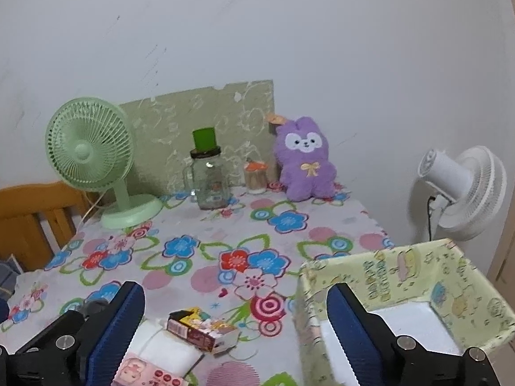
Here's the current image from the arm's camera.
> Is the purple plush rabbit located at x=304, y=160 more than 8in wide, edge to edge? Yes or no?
no
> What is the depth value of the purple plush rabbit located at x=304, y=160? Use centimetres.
61.2
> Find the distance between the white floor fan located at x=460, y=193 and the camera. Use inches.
22.1
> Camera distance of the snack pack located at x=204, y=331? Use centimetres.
27.4
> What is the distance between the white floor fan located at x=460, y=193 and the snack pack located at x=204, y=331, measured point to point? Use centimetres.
73.3
